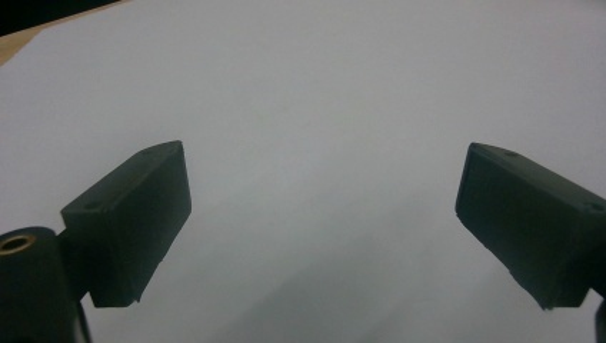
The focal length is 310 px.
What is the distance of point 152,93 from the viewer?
0.231 meters

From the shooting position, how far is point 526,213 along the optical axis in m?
0.073

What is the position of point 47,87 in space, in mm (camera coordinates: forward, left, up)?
(249, 206, 68)

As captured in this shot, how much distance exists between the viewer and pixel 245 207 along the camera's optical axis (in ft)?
0.504

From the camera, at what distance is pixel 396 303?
0.387 feet

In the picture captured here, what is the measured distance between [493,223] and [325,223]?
0.241 feet

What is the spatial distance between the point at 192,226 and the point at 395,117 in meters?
0.129

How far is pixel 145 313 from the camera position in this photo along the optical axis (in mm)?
129

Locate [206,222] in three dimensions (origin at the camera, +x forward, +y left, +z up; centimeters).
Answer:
(15.2, 4.7, -2.5)

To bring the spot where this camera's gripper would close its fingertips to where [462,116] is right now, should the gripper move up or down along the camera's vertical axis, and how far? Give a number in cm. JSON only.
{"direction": "up", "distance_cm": 2.8}

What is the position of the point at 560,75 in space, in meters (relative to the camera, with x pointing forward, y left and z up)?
(0.199, -0.166, 0.062)

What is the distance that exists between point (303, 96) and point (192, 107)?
77 millimetres

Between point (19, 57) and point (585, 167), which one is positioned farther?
point (19, 57)

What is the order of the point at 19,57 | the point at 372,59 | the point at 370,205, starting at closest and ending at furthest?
the point at 370,205 → the point at 372,59 → the point at 19,57

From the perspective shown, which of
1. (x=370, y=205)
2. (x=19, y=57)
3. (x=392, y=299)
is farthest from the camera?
(x=19, y=57)

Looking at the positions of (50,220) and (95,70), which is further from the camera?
(95,70)

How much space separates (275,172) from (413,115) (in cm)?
9.0

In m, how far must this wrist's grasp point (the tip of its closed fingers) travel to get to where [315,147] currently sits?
0.068

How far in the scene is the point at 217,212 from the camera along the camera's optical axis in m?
0.155

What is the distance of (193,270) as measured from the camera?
0.137 metres

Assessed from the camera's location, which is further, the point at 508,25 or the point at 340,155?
the point at 508,25

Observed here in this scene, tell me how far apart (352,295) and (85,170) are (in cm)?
17.2

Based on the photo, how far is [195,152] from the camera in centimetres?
18.6

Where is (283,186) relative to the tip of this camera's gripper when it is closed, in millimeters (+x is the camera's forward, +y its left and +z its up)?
(52, 15, -12)

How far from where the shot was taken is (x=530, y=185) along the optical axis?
0.234 feet

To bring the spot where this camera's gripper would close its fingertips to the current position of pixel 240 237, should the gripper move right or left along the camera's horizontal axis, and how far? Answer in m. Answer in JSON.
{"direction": "left", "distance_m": 0.034}

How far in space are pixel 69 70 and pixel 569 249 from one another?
34.0 cm
